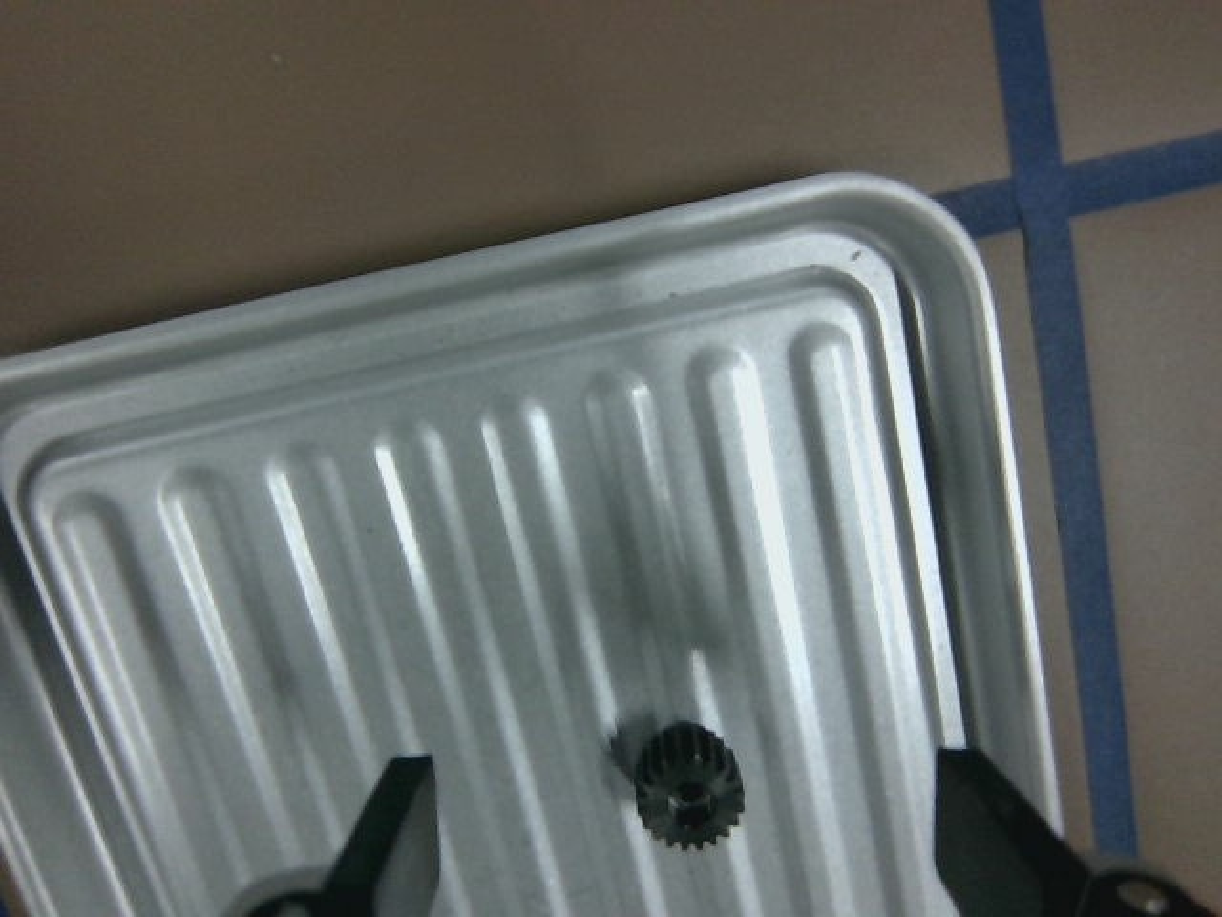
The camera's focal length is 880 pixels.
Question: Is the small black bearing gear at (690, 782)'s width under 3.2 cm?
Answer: yep

